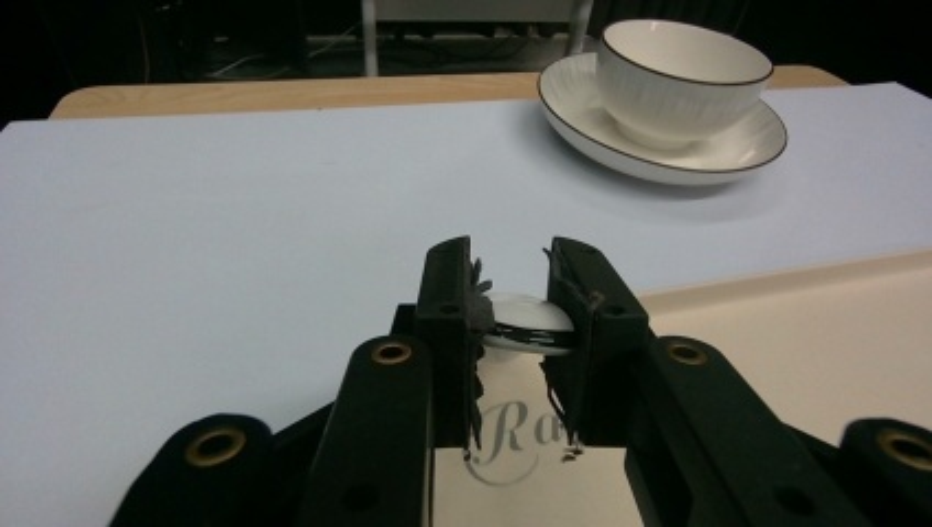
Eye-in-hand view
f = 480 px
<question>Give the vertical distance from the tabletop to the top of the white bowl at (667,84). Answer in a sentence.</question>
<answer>It reaches 2.9 in.</answer>
